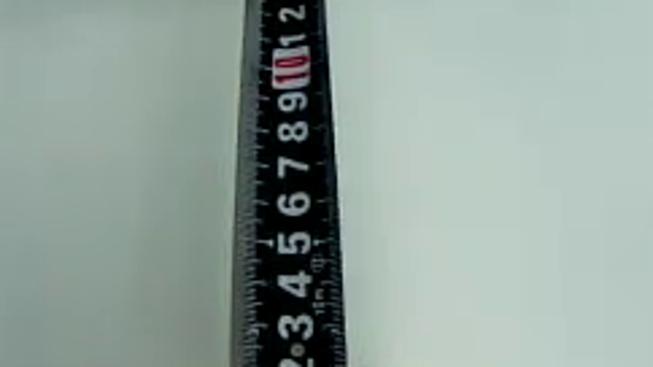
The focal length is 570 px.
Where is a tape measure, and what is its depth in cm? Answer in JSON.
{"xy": [292, 360], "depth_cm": 11.8}
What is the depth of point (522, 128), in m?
0.16
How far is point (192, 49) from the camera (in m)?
0.17
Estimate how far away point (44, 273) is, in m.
0.14
